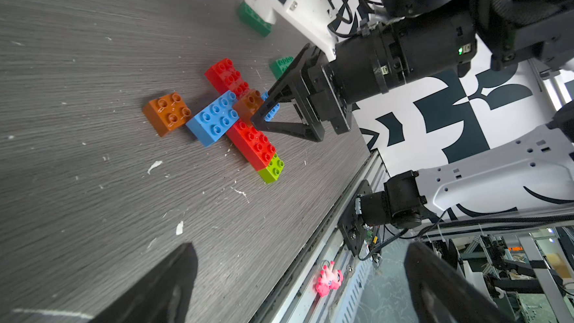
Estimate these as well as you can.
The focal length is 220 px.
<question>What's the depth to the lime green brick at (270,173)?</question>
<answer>29.4cm.</answer>
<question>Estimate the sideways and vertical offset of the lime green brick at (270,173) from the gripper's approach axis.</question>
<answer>3.5cm left, 9.1cm down.</answer>
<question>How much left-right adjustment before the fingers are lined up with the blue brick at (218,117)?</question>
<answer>8.7cm left.</answer>
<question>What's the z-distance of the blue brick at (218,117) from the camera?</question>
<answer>24.2cm.</answer>
